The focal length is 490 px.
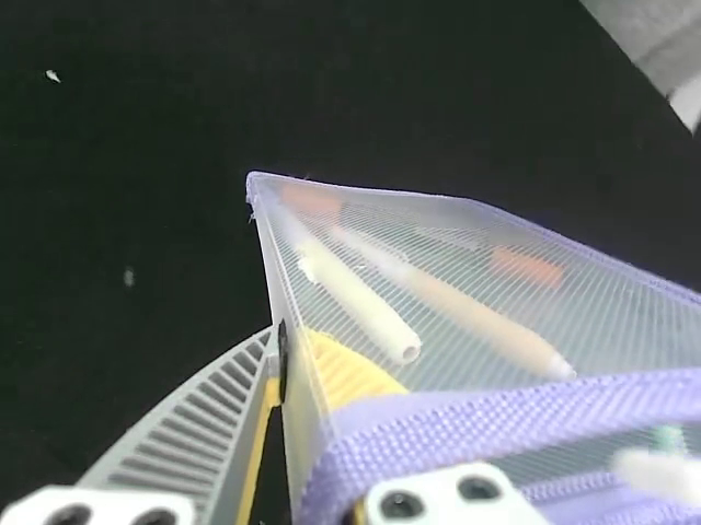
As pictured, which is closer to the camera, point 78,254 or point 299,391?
point 299,391

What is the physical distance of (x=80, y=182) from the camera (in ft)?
1.01

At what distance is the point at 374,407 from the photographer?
0.312 ft

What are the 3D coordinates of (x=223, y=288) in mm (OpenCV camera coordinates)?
(-83, 17, 323)

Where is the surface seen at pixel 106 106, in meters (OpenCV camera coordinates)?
(-0.157, -0.101, 0.319)

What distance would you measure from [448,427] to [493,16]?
16.36 inches

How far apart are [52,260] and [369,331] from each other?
0.714 feet

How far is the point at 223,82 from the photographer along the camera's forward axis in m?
0.35

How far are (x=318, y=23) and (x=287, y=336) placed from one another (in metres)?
0.31

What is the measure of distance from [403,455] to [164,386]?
0.830 feet

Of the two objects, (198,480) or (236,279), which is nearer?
(198,480)

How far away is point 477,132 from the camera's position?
397 mm

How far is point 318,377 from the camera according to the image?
10.9 cm

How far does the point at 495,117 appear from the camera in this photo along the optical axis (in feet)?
1.33

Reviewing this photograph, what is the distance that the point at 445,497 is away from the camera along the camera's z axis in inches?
2.86

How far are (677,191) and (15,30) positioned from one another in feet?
1.74

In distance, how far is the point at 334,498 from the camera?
0.264 ft

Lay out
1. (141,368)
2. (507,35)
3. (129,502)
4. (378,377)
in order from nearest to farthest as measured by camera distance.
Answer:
(129,502) → (378,377) → (141,368) → (507,35)

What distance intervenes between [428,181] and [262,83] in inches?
5.55

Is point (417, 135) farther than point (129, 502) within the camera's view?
Yes

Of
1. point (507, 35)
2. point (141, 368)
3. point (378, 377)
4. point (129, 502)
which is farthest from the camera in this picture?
point (507, 35)

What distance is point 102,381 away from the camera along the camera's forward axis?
29.6 centimetres

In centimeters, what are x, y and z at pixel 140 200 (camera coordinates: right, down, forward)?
(-13.4, -4.0, 31.8)
